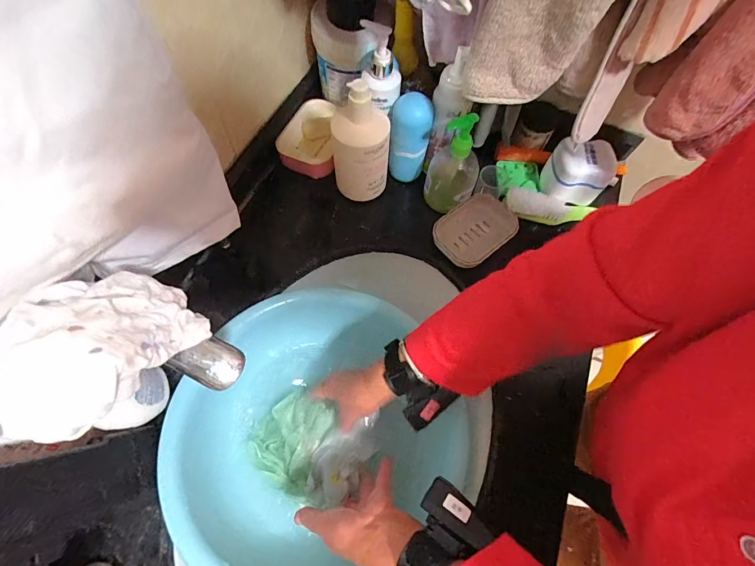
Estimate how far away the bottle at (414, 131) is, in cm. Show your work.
Edge pixels: (414, 91), (408, 182)
Real size ~ 13.0 cm
Size in the image = sqrt((414 - 408)**2 + (182 - 91)**2) = 91 px
Focal length ~ 360 px
Distance = focal length * real size / size in the image = 360 * 13.0 / 91 = 51.4 cm
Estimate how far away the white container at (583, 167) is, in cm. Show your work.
Edge pixels: (540, 172), (617, 172)
Real size ~ 11.0 cm
Size in the image = 617 - 540 = 77 px
Distance = focal length * real size / size in the image = 360 * 11.0 / 77 = 51.4 cm
